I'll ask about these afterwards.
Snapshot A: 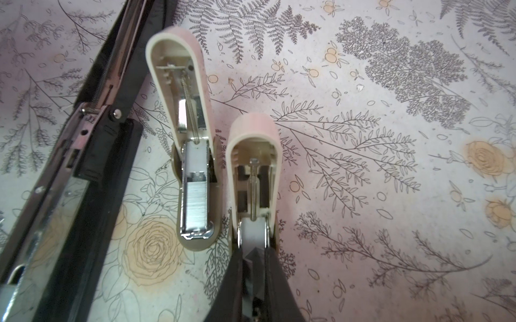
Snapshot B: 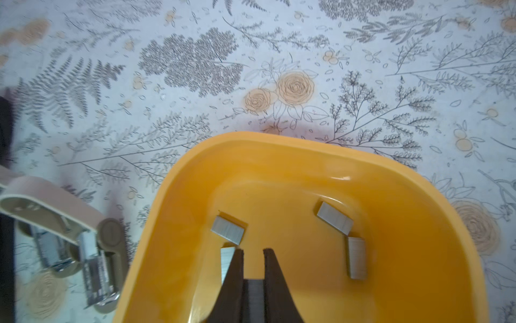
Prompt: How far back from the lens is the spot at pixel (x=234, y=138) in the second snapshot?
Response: Looks like 0.108m.

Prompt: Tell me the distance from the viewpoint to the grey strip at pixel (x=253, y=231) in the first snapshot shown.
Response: That's 0.096m.

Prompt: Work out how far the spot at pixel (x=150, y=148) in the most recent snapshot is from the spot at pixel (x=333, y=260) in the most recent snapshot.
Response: 0.195m

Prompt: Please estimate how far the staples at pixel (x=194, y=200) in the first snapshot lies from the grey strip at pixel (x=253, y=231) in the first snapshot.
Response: They're about 0.039m apart.

